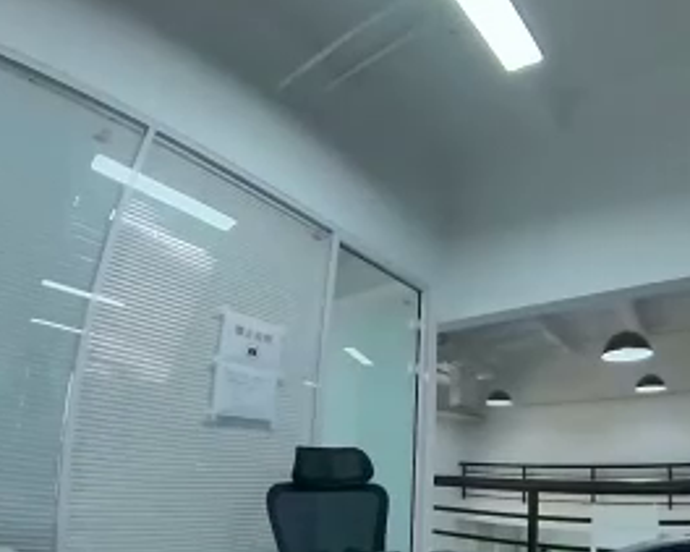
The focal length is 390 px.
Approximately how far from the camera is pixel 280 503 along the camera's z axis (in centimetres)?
124.6

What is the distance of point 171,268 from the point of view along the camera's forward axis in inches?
61.19

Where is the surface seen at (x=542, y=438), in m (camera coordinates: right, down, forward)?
(2.953, 2.376, 5.077)

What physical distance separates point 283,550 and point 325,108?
236.9 centimetres

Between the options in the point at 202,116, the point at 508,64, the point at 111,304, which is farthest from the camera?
the point at 202,116

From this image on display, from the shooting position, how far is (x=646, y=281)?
185.7 centimetres

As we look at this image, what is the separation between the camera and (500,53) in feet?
5.238

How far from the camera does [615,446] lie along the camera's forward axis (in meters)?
4.842

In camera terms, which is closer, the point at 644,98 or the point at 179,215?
the point at 179,215

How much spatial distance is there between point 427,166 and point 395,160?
427 mm

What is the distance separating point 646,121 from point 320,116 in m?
2.148

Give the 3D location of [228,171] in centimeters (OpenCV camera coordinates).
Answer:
(-53.2, -48.4, 184.0)

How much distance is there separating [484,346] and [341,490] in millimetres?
4918

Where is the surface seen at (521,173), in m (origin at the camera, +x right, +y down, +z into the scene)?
(1.289, -0.808, 2.806)

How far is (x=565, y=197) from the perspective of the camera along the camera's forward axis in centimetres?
246.0

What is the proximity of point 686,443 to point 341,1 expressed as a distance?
263.10 inches

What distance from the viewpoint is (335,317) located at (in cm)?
215.2

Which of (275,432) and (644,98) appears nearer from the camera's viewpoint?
(275,432)

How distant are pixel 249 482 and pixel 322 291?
3.333ft

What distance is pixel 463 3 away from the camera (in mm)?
1444

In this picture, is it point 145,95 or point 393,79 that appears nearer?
point 145,95

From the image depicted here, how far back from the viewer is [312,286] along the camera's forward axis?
2.053 meters

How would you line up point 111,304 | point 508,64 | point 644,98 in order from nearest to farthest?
point 111,304 → point 508,64 → point 644,98
